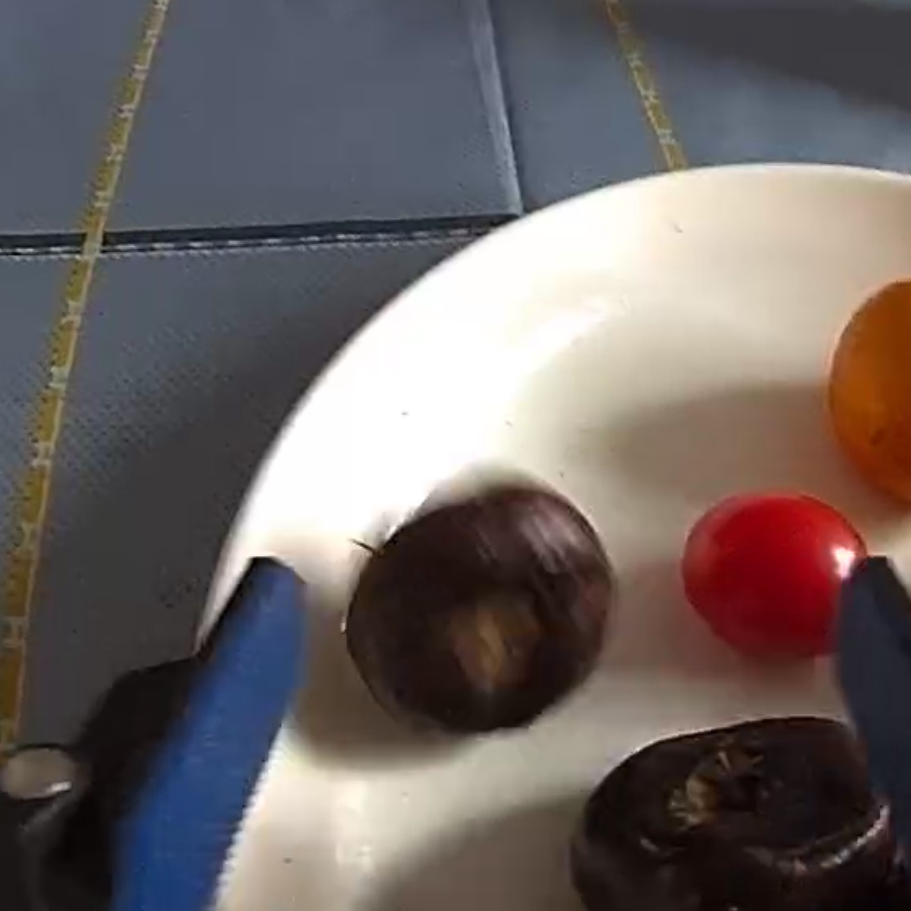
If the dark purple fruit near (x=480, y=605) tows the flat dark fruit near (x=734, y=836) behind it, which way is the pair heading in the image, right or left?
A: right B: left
B

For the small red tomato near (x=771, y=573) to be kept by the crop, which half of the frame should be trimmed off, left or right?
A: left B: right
A

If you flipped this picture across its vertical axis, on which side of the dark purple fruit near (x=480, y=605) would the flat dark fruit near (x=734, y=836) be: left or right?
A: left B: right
A

